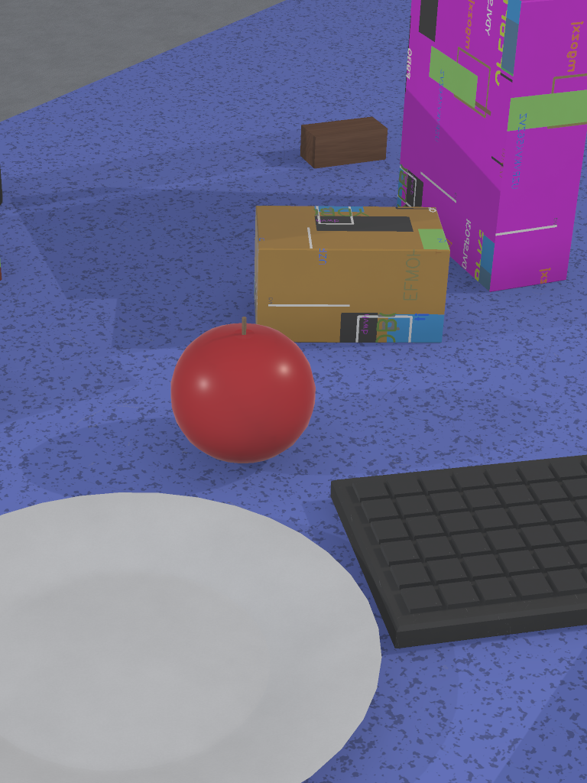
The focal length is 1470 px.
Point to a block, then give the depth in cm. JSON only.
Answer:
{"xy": [343, 142], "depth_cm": 122.8}

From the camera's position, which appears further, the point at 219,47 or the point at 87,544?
the point at 219,47

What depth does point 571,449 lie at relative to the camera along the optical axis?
2.832 feet

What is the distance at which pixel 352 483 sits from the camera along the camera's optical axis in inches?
31.40

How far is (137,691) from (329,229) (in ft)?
1.28

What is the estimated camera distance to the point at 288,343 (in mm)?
820

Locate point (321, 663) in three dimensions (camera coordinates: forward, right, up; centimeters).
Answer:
(67.7, 1.3, -12.6)

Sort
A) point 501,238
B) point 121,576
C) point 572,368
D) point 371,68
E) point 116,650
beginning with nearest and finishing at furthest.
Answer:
1. point 116,650
2. point 121,576
3. point 572,368
4. point 501,238
5. point 371,68

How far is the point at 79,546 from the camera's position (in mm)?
751

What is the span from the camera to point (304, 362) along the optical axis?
0.82 metres

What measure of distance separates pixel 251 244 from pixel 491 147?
0.659 feet

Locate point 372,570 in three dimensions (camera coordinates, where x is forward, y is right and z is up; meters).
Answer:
(0.736, 0.040, -0.090)

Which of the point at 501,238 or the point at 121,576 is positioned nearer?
the point at 121,576

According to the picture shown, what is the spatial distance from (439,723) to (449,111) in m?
0.53

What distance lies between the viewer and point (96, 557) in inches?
29.44

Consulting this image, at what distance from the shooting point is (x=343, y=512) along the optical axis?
783 mm

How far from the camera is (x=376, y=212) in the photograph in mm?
984

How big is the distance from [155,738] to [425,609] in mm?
147
